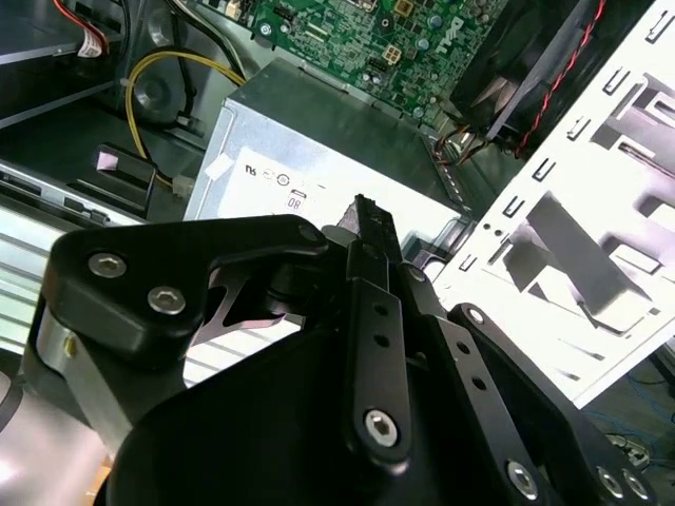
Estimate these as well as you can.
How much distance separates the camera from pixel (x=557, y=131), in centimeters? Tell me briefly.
Pixel (x=557, y=131) has a depth from the camera of 18.3 cm.
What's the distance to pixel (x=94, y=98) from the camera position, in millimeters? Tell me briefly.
The depth of pixel (x=94, y=98) is 335 mm.
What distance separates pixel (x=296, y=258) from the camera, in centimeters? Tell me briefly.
Pixel (x=296, y=258) is at a depth of 10.5 cm.
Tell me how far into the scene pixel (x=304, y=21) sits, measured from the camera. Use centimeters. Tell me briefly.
The estimated depth of pixel (x=304, y=21) from the camera is 30.1 cm.
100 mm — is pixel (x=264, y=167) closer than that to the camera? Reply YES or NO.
NO.
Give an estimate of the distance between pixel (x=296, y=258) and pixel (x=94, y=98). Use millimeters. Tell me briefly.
Pixel (x=296, y=258) and pixel (x=94, y=98) sit about 321 mm from each other.
